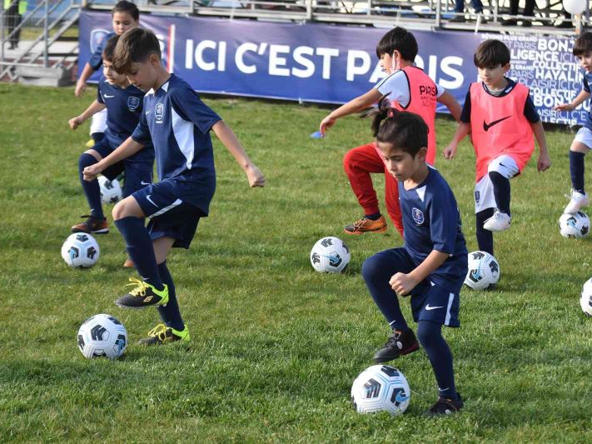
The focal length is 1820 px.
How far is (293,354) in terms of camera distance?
10.7m

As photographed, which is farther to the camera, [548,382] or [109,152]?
[109,152]

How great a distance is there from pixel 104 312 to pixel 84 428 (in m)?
3.94

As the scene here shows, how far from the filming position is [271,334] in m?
11.4

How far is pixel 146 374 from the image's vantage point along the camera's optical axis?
9.85 m

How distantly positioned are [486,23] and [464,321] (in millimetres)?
21130

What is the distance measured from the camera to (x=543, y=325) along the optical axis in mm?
11864

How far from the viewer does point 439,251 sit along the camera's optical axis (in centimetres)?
869

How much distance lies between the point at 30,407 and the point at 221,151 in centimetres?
1614

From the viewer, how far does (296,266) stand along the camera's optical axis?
14969 mm

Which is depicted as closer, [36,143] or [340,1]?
[36,143]

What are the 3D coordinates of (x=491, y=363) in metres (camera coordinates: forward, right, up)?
(10.44, 1.12, -0.81)

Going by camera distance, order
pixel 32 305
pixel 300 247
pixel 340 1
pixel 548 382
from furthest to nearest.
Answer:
1. pixel 340 1
2. pixel 300 247
3. pixel 32 305
4. pixel 548 382

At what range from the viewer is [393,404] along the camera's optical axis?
28.8 ft

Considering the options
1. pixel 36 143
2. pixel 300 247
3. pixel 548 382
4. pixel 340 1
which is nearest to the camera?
pixel 548 382

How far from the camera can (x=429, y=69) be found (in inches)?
1222

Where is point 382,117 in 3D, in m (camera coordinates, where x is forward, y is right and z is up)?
(9.67, 0.46, 0.56)

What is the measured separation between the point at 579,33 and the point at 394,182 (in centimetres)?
1609

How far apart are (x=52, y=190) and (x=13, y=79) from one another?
1819 centimetres

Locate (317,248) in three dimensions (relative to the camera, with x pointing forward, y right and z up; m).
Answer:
(14.59, 0.17, -0.21)

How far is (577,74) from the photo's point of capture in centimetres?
2865

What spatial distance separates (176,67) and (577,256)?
1955cm

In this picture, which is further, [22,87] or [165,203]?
[22,87]
